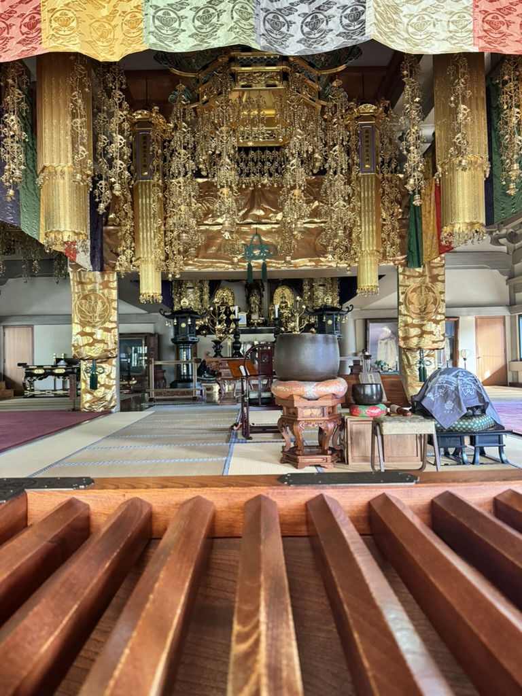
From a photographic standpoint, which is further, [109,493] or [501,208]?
[501,208]

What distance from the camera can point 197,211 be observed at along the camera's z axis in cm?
708

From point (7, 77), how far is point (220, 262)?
453cm

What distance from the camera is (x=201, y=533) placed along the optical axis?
1.03 m

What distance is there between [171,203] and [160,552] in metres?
6.10

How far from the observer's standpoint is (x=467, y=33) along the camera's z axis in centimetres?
260

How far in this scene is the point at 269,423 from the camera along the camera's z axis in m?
5.61

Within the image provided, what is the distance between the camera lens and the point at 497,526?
0.99m

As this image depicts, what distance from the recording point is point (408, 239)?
735 centimetres

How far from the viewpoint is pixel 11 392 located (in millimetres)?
12141

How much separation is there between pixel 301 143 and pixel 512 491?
5.02 m

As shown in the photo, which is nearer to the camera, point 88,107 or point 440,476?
point 440,476

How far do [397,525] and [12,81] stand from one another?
4250 mm

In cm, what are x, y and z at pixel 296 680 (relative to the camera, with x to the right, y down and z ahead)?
(5, 45, 60)

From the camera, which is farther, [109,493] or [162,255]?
[162,255]

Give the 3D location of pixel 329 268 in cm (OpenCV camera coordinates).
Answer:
(126, -145, 811)

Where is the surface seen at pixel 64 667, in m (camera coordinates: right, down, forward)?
(-0.33, 0.54, 0.74)

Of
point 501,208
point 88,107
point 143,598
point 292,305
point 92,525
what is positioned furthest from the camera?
point 292,305

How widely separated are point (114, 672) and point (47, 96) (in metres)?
3.78

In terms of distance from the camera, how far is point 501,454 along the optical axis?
11.1ft

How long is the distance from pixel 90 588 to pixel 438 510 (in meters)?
0.87

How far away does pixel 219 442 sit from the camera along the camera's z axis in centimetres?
436

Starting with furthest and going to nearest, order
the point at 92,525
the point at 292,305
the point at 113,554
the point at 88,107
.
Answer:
the point at 292,305 → the point at 88,107 → the point at 92,525 → the point at 113,554
